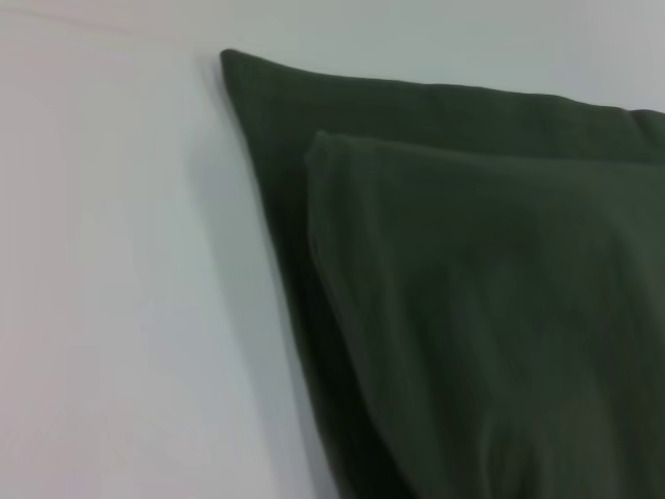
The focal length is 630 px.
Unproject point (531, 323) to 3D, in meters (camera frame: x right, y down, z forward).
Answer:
(0.076, 0.026, 0.235)

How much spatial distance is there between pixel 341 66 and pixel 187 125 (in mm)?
92

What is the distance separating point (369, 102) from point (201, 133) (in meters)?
0.088

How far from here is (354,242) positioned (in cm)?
23.4

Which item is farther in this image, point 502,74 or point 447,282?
point 502,74

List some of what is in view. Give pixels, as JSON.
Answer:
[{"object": "shirt", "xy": [468, 313]}]

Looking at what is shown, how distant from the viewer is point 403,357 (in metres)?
0.217

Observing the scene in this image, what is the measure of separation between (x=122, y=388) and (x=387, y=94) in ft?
0.623

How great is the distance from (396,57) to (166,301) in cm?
18.9

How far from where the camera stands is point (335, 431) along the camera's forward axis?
0.682ft

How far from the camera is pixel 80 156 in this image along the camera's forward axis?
0.752 ft

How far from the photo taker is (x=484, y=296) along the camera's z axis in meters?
0.235

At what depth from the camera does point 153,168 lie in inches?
9.36

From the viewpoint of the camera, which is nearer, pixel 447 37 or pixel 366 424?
pixel 366 424

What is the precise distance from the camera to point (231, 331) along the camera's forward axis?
8.40 inches

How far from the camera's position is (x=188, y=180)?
0.789 ft

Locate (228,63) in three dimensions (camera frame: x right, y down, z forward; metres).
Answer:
(-0.042, -0.083, 0.278)

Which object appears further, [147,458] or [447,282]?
[447,282]
